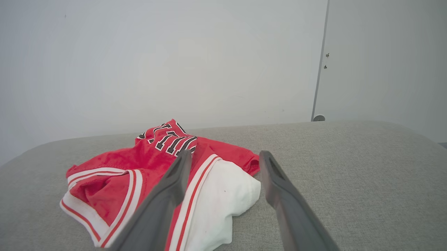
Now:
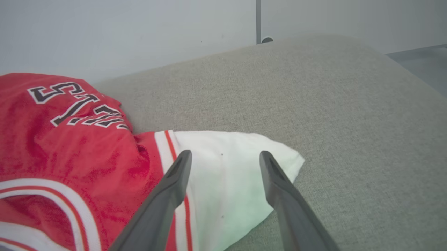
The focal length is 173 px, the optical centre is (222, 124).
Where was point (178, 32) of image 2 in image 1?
[248, 102]
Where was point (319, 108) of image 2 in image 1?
[386, 182]
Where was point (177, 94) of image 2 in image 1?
[259, 150]
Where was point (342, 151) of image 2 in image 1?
[412, 219]
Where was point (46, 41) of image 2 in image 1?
[153, 93]
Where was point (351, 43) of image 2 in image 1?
[407, 132]
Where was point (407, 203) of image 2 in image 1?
out of view
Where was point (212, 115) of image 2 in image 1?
[292, 170]
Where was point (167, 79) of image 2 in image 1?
[248, 137]
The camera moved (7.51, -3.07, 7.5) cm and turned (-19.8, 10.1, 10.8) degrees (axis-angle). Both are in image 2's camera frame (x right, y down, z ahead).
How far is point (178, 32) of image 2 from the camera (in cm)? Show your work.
Same point in image 1: (248, 102)
Lens distortion: small
Without the rotation = (248, 102) rotated by (19.8, -10.1, -10.8) degrees = (207, 34)
Parallax in x = 207 - 178 = 29 px
Pixels from centre = 207 - 222 = -15 px
Depth = (focal length * move right - pixels from centre * move ahead) / parallax = (173 * 7.51 - (-15) * 7.5) / 29 = (1299.23 - (-112.5)) / 29 = 1411.73 / 29 = 48.7 cm
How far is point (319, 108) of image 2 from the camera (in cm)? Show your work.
Same point in image 1: (386, 182)
Lens distortion: too large to triangulate
Depth by eye ~ 20.7 cm
